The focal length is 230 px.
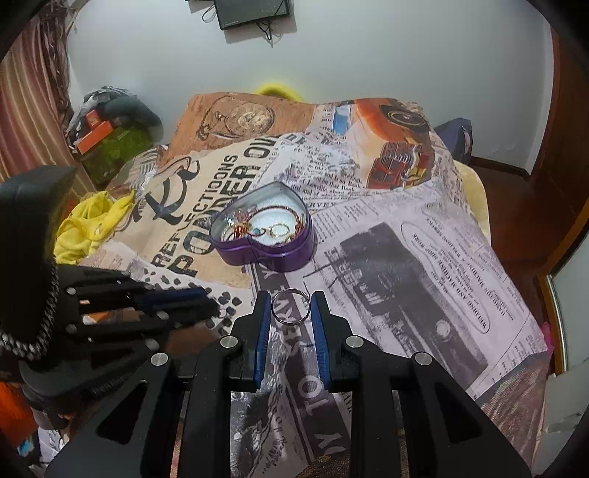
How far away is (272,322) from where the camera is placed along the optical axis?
167 mm

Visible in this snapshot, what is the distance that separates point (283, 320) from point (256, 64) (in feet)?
4.685

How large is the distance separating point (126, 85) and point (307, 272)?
1.986m

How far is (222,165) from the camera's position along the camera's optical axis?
334 millimetres

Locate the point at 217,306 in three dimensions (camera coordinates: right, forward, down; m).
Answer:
(-0.052, 0.160, 0.047)

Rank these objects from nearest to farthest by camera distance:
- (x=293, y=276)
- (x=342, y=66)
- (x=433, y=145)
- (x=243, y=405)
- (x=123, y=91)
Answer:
1. (x=243, y=405)
2. (x=293, y=276)
3. (x=433, y=145)
4. (x=342, y=66)
5. (x=123, y=91)

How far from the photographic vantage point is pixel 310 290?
183 millimetres

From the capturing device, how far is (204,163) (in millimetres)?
342

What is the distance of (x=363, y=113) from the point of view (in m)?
0.533

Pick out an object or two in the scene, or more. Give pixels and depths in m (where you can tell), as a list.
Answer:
- larger silver ring [292,324]
- yellow cloth [88,228]
- bedspread [423,257]: 0.178 m

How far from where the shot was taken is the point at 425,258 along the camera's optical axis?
17.7cm

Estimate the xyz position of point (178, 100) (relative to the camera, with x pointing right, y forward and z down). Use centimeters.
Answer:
(-76.7, 123.2, -100.9)

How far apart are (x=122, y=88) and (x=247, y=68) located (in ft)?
3.515

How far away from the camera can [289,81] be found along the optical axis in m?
1.103

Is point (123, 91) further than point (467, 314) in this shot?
Yes

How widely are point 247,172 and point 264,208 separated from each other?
0.105 m

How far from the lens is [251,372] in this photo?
67mm

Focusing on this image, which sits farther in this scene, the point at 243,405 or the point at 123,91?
the point at 123,91
